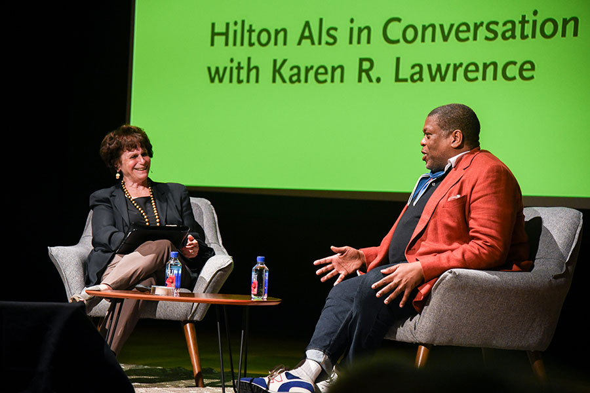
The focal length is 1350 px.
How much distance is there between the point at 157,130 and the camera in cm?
876

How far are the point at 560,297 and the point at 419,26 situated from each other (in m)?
2.95

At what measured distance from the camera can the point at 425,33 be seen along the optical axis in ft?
24.6

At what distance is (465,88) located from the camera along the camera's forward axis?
7.32 meters

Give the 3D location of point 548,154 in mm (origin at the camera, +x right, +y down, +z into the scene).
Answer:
(1310, -215, 6987)

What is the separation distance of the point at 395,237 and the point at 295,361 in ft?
8.15

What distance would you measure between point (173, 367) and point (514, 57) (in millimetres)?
2408

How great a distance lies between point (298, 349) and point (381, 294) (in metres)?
4.14

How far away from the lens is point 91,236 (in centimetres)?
703

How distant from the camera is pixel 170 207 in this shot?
6896 mm

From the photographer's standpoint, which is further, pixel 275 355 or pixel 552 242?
pixel 275 355

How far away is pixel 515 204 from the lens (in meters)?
4.87

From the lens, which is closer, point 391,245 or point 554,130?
point 391,245

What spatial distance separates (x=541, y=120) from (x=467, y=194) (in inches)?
91.4

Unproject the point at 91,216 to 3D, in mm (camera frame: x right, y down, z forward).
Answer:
(-1086, 107, 7211)

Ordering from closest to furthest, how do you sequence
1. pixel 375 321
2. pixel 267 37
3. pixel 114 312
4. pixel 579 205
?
pixel 375 321
pixel 114 312
pixel 579 205
pixel 267 37

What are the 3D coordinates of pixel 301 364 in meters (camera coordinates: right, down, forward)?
(0.02, 0.55, 4.42)

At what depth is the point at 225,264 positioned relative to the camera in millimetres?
6211

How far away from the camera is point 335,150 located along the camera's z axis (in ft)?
26.1

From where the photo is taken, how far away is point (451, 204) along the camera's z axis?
4813mm

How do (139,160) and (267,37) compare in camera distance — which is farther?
(267,37)

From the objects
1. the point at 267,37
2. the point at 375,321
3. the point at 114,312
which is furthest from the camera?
the point at 267,37

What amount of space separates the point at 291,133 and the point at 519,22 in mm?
1681
